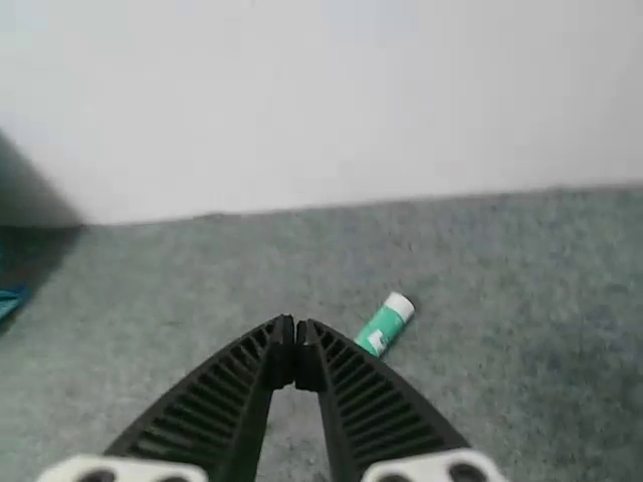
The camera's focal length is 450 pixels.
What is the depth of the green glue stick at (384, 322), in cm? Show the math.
Physical span: about 2.1 cm
Edges: (374, 314), (398, 334)
Span in the image = sqrt((398 - 374)^2 + (334 - 314)^2) = 31 px
Depth = focal length * physical span / span in the image = 450 * 2.1 / 31 = 30.5 cm
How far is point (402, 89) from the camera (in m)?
0.350
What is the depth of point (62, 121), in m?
0.424
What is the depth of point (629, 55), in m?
0.300
